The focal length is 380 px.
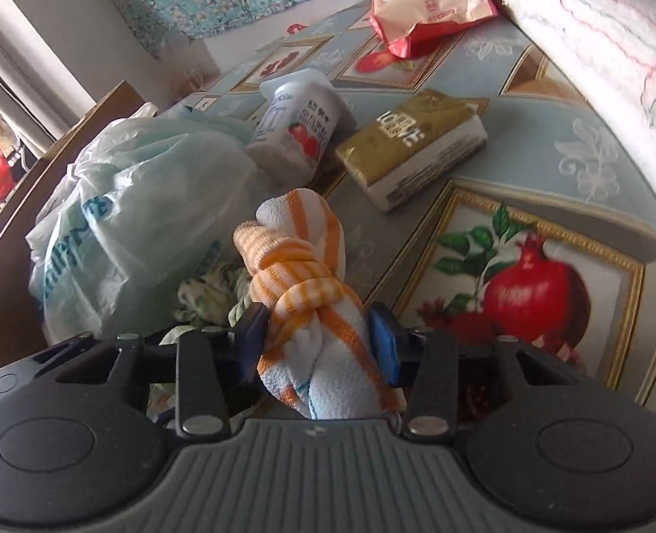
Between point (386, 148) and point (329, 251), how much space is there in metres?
0.088

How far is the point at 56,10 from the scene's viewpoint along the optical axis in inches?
45.77

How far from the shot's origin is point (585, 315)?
133mm

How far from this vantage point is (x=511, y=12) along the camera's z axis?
24.3cm

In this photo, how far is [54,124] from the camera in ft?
4.475

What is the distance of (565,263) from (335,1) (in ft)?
6.324

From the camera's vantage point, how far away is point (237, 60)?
6.031 feet

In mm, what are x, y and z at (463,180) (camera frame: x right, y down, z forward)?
(79, -49, 209)

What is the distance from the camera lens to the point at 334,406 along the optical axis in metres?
0.114

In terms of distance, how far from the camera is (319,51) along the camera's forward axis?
1.389ft

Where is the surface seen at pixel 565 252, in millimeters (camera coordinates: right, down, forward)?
(110, -4, 153)

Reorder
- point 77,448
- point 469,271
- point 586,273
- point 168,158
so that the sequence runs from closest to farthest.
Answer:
point 77,448 < point 586,273 < point 469,271 < point 168,158

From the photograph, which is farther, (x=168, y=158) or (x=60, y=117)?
(x=60, y=117)

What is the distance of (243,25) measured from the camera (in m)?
1.671

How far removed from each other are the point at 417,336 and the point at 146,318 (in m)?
0.177

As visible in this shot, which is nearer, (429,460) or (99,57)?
(429,460)

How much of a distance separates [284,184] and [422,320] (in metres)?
0.134

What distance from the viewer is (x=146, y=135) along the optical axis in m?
0.235

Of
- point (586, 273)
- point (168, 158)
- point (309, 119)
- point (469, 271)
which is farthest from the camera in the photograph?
point (309, 119)

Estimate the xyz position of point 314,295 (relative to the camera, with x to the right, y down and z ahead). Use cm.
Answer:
(-0.4, 1.0, 12.6)

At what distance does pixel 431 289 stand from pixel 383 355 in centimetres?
8.5

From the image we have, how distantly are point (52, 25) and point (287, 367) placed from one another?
1.962 meters

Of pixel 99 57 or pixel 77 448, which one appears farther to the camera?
pixel 99 57
